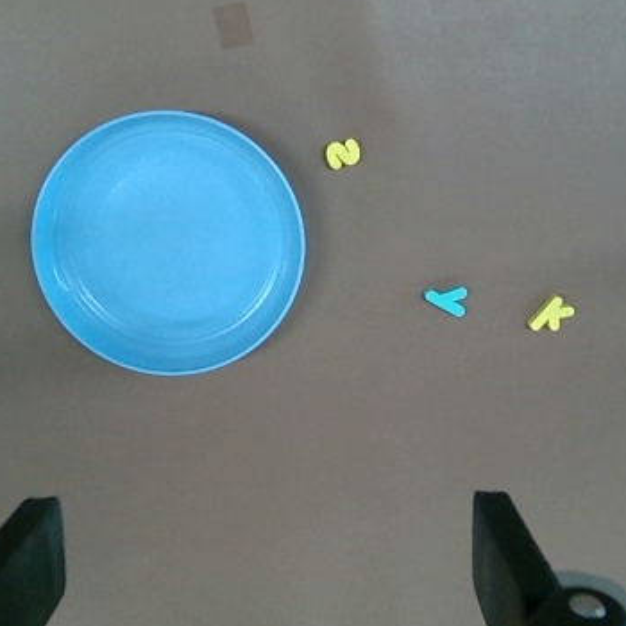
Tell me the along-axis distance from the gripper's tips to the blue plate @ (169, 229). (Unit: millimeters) about 364 millimeters
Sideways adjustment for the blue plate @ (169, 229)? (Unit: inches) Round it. 4 inches to the left
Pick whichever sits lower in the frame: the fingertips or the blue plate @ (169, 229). the fingertips
